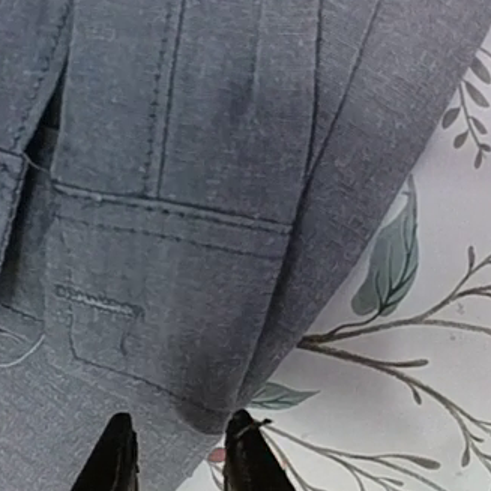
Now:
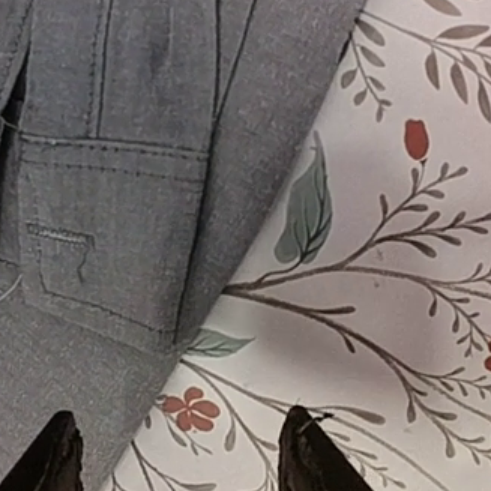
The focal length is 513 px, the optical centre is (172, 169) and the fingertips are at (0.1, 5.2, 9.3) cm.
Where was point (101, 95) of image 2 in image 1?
[163, 144]
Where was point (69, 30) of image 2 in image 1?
[123, 55]
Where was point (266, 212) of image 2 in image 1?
[351, 269]
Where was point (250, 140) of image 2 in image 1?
[344, 196]
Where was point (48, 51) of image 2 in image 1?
[93, 79]
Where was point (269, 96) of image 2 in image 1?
[372, 148]
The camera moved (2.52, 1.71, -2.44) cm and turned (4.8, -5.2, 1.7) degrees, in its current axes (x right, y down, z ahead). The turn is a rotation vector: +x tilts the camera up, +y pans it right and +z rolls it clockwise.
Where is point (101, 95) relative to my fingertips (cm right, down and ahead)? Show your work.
In image 1: (163, 144)
Lens distortion: small
Without the rotation = (163, 144) rotated by (-4.8, 5.2, -1.7) degrees = (210, 187)
Parallax in x = 210 - 101 = 109 px
Pixels from centre = 210 - 172 = 38 px
Depth = (focal length × move right - pixels from centre × move ahead) / parallax = (513 × 2.52 - 38 × (-2.44)) / 109 = (1292.76 - (-92.72)) / 109 = 1385.48 / 109 = 12.7 cm
Right of the camera = (x - centre x) × depth / focal length = (101 - 172) × 12.7 / 513 = -1.8 cm
Down from the camera = (y - centre y) × depth / focal length = (95 - 169) × 12.7 / 513 = -1.8 cm
From the fingertips = (right, down, depth) - fingertips = (-1.8, -1.8, 12.7) - (0.1, 5.2, 9.3) = (-1.9, -7.0, 3.4) cm
Between the fingers? no
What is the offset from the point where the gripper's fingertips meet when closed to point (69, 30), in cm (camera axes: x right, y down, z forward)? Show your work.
In image 1: (123, 55)
Lens distortion: small
Without the rotation = (123, 55) rotated by (-4.8, 5.2, -1.7) degrees = (167, 101)
Parallax in x = 167 - 69 = 98 px
Pixels from centre = 167 - 172 = -5 px
Depth = (focal length × move right - pixels from centre × move ahead) / parallax = (513 × 2.52 - (-5) × (-2.44)) / 98 = (1292.76 - 12.2) / 98 = 1280.56 / 98 = 13.1 cm
Right of the camera ≈ -2.7 cm
Down from the camera ≈ -3.7 cm
From the fingertips = (right, down, depth) - fingertips = (-2.7, -3.7, 13.1) - (0.1, 5.2, 9.3) = (-2.8, -8.9, 3.8) cm
Between the fingers? no
